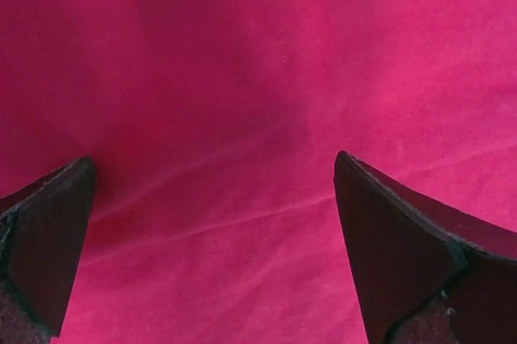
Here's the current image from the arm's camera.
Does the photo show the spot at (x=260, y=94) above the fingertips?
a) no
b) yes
b) yes
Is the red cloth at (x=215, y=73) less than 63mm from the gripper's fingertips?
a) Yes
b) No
a) Yes
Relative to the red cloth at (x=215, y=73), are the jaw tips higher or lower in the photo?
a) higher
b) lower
b) lower
